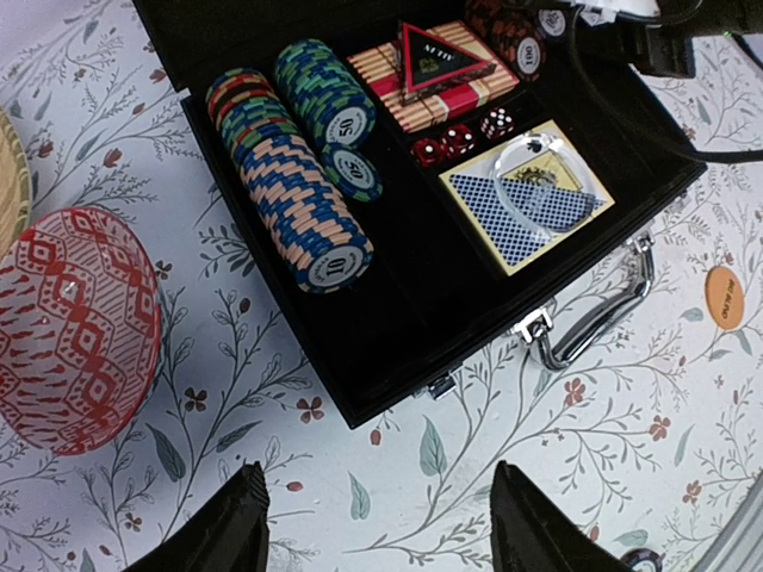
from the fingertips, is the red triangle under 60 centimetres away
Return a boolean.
true
